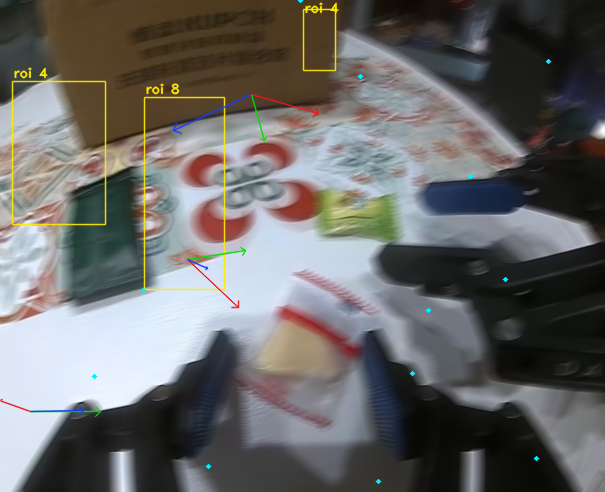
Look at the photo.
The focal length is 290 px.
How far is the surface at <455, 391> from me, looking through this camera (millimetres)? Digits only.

118

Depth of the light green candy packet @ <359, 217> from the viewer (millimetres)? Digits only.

159

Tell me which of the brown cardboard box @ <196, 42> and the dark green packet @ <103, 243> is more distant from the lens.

brown cardboard box

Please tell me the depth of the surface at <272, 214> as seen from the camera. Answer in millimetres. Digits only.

170

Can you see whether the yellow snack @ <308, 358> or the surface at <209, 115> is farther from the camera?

surface at <209, 115>

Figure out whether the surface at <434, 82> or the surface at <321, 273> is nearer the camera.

surface at <321, 273>

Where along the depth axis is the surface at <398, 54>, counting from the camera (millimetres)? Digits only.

1826

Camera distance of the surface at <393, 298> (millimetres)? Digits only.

145

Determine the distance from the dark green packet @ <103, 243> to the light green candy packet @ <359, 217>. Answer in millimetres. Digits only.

144

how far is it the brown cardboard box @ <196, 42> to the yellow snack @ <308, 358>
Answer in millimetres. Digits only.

218

